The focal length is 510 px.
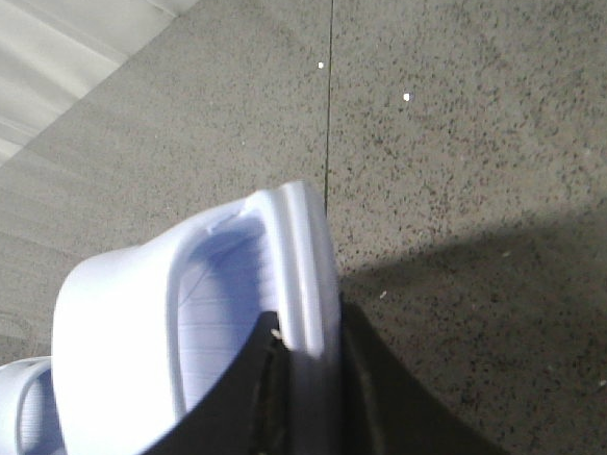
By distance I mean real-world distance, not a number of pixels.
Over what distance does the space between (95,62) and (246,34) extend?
345 millimetres

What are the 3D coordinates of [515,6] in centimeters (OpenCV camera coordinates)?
(12.2, -12.6, 29.2)

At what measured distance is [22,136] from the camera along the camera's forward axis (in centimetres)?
92.4

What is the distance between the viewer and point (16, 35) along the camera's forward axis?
697 millimetres

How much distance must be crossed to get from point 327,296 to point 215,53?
490 mm

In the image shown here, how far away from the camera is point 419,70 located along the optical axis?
1.066ft

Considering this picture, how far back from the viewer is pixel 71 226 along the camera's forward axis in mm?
632

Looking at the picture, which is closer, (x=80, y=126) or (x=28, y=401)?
(x=28, y=401)

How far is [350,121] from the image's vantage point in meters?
0.352

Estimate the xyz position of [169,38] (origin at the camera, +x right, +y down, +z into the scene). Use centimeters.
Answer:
(-17.1, -24.2, 64.9)

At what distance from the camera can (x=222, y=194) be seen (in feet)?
1.407

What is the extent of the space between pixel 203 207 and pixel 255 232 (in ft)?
1.032

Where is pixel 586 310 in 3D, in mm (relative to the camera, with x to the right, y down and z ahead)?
(114, 33, 211)

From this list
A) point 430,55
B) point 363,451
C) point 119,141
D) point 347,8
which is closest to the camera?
point 363,451

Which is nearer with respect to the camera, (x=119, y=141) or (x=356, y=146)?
(x=356, y=146)

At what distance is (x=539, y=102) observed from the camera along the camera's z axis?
0.259m

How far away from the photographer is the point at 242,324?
142mm

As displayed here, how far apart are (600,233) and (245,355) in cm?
18.5

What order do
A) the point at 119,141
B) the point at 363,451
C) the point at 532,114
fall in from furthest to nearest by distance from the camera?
the point at 119,141 > the point at 532,114 > the point at 363,451

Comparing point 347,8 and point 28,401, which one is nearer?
point 28,401

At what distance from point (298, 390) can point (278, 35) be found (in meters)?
0.420

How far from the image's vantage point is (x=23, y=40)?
2.306 ft

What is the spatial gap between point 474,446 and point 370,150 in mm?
274
